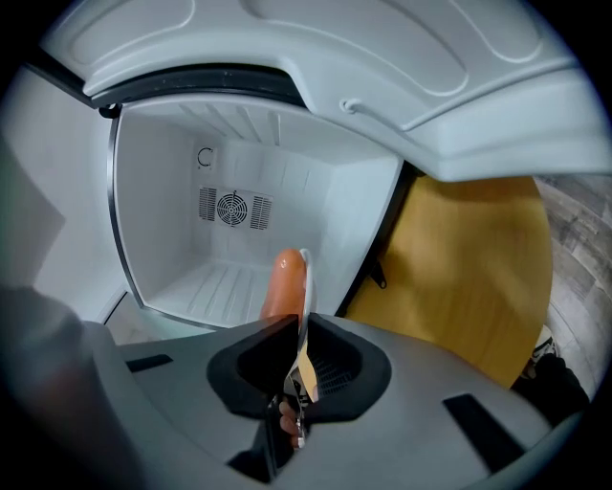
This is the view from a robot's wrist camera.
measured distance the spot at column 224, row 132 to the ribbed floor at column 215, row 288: 351mm.
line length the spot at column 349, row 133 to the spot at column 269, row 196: 254mm.
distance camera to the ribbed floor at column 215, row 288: 315mm.
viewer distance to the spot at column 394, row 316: 187mm.
